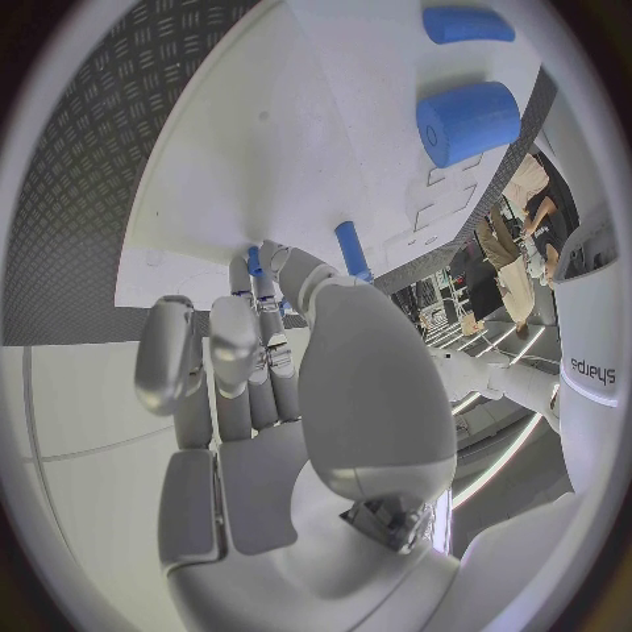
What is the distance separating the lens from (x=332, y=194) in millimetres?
113

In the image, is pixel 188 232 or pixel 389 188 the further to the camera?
pixel 389 188

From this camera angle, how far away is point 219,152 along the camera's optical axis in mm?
62

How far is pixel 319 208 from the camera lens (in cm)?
12.3

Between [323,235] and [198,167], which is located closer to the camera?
[198,167]

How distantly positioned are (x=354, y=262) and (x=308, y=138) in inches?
2.85

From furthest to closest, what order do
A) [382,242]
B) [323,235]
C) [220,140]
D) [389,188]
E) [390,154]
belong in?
1. [382,242]
2. [323,235]
3. [389,188]
4. [390,154]
5. [220,140]

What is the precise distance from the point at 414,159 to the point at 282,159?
0.312 ft

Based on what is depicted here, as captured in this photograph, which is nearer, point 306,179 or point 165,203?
point 165,203

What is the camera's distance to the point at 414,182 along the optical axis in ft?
0.381

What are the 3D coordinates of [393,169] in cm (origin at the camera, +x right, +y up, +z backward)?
(6.0, 8.5, -10.2)

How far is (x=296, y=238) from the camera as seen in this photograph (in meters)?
0.147

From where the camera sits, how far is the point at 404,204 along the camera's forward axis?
5.58 inches

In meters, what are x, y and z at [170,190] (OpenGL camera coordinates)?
(-0.071, 0.051, -0.065)

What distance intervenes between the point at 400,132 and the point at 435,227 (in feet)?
0.554

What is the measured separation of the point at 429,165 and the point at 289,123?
0.106 m

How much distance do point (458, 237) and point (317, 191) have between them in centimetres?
38.7

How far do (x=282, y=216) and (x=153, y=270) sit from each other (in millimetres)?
108

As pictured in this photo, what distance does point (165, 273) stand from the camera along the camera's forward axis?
11.4 centimetres

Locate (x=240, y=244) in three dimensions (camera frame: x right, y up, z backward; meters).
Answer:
(-0.054, 0.044, -0.127)

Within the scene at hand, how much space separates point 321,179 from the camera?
0.100 m

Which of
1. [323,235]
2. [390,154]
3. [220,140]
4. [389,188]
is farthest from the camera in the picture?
[323,235]

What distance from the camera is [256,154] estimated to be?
0.234 ft
